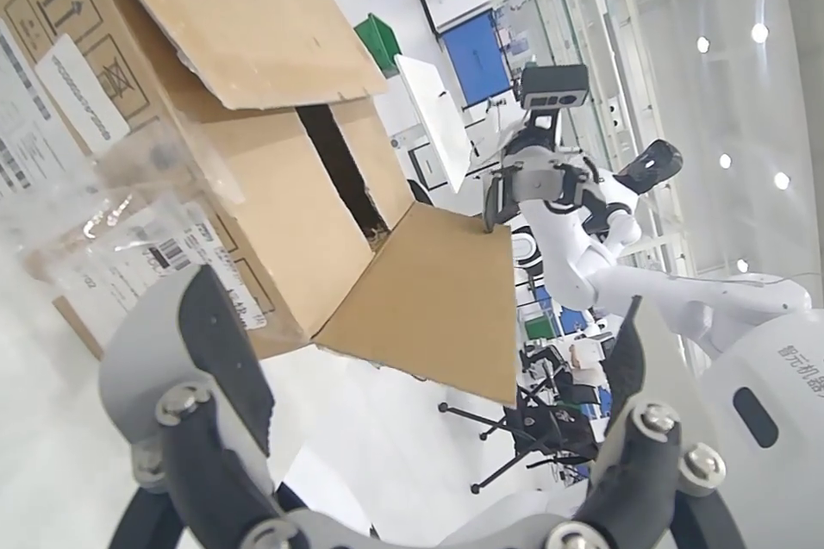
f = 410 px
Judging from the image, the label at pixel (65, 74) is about 0.050 m long.
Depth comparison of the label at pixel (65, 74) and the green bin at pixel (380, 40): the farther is the green bin.
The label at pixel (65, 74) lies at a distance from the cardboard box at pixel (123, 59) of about 0.034 m.
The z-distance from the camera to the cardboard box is 0.177 m.
